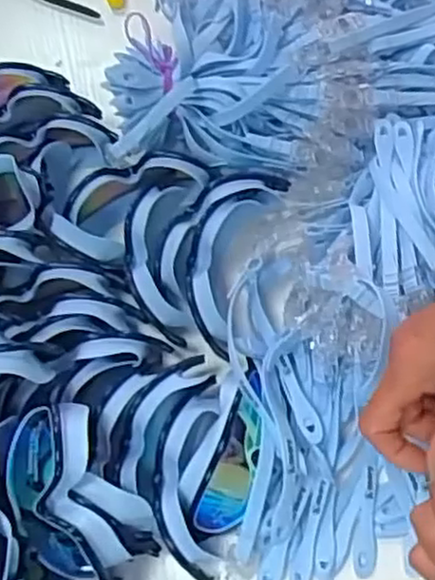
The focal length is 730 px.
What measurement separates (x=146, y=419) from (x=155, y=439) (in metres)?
0.02

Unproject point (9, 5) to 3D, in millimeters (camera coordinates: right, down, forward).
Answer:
(-214, -296, 780)

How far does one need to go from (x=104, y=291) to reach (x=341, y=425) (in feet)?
0.72

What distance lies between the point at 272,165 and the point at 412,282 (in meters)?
0.17

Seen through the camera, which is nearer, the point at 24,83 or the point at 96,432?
the point at 96,432

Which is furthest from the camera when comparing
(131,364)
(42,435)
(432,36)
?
(432,36)

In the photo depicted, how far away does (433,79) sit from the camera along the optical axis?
64.3 centimetres

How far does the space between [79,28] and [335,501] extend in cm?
52.3

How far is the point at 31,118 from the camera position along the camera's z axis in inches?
26.35

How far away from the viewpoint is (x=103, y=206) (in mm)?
670

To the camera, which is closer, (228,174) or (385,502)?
(385,502)

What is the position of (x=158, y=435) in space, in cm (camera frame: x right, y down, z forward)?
(-4.4, 11.1, 56.9)

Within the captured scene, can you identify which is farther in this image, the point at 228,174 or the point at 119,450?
the point at 228,174

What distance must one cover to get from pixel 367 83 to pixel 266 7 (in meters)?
0.11

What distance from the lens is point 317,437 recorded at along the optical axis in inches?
22.17

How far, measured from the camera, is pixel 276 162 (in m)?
0.63

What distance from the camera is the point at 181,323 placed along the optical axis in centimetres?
60.8

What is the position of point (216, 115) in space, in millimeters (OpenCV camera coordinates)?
(-1, -150, 625)

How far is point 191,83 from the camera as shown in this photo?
0.62 m

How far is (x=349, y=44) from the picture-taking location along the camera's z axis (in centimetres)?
62.8

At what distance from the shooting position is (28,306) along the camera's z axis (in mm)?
617

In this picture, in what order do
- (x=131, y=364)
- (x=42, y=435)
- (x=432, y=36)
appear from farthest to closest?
(x=432, y=36) > (x=131, y=364) > (x=42, y=435)

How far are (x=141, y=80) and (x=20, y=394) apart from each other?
0.28 meters
